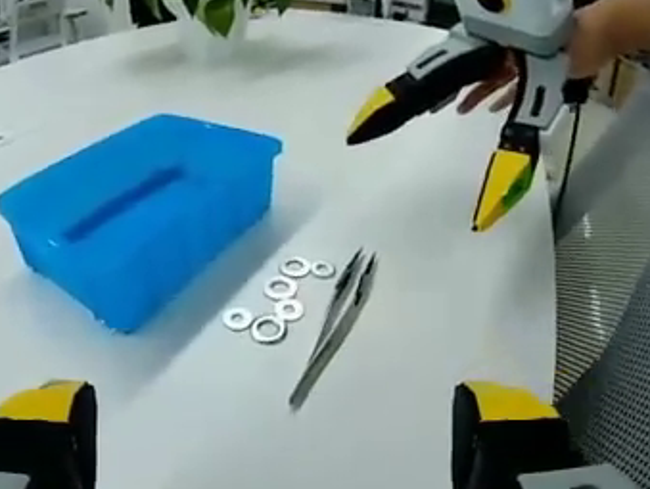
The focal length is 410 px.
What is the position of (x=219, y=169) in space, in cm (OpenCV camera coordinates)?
(-8.2, -5.8, 30.6)

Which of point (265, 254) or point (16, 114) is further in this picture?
point (16, 114)

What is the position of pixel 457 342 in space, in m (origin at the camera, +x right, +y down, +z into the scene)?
(0.074, 0.055, 0.212)

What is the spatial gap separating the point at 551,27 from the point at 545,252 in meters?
0.168

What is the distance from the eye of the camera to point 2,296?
0.626 ft

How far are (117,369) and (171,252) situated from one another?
68mm

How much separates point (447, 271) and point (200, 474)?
192 millimetres

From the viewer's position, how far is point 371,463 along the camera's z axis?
0.153 metres

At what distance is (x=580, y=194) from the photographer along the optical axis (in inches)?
13.36

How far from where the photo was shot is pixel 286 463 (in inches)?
5.92

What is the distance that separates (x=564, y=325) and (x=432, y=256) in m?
0.118

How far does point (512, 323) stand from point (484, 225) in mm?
68

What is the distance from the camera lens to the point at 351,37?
1.025 meters

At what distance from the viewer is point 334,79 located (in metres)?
0.620

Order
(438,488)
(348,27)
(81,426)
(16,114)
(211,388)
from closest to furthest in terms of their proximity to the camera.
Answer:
(81,426)
(438,488)
(211,388)
(16,114)
(348,27)

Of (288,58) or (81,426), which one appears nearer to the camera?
(81,426)

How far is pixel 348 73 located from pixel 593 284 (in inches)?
21.19

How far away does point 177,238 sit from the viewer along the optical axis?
0.663ft

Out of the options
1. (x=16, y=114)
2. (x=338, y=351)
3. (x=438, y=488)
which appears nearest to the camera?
(x=438, y=488)

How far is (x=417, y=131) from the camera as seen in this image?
0.464m

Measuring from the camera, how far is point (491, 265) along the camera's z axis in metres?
0.269

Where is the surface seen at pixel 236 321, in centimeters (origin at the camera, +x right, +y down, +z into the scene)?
(-4.6, 4.1, 21.0)

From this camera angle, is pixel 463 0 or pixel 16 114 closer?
pixel 463 0
